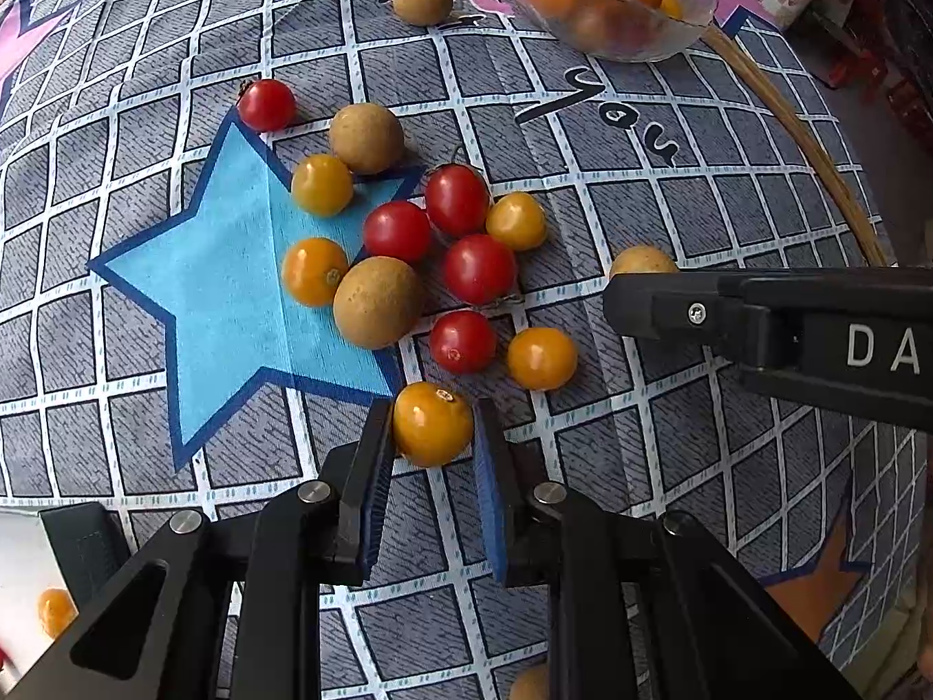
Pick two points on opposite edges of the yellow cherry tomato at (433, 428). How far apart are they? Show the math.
Physical span ≈ 2.4 cm
Opposite edges: (433, 383), (433, 467)
Span in the image = 467 − 383 = 84 px
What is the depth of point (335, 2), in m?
0.170
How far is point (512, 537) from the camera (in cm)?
7.1
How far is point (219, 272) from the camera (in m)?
0.139
